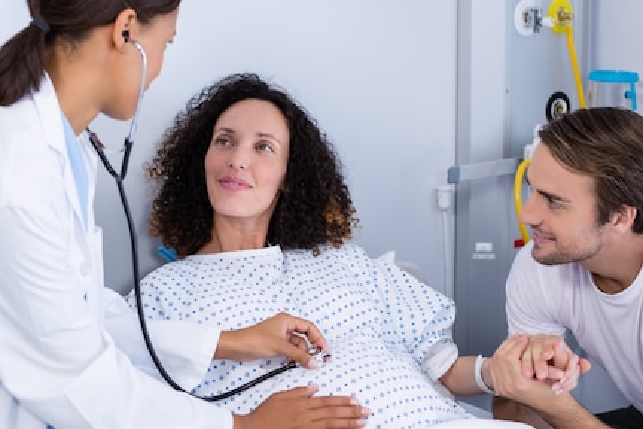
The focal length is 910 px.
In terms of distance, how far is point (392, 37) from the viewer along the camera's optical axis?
89.6 inches

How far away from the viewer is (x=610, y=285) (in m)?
1.75

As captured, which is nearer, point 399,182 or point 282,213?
point 282,213

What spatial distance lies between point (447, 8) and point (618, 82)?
1.54 feet

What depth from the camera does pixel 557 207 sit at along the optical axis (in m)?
1.70

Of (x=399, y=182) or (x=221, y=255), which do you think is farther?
(x=399, y=182)

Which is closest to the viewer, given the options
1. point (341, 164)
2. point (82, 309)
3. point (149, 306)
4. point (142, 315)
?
point (82, 309)

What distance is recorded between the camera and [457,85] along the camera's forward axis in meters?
2.39

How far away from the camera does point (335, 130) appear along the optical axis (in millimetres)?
2222

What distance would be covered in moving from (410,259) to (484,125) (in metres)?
0.40

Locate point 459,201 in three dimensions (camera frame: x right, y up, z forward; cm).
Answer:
(36, 3, 241)

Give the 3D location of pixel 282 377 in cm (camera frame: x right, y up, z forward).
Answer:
(-7, -28, 156)

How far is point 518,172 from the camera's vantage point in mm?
2275

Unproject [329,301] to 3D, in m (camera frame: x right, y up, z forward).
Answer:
(0.02, -0.17, 1.73)

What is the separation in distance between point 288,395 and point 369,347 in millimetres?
227

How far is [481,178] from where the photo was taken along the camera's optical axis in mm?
2340

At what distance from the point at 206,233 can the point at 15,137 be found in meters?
0.86

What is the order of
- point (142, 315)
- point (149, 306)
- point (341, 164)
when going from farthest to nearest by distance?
1. point (341, 164)
2. point (149, 306)
3. point (142, 315)

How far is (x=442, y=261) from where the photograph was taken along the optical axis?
2439 millimetres

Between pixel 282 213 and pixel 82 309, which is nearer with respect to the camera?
pixel 82 309

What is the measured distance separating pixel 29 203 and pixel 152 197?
0.95m

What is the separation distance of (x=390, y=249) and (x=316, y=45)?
57 cm

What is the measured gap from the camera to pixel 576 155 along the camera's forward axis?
1.69 meters
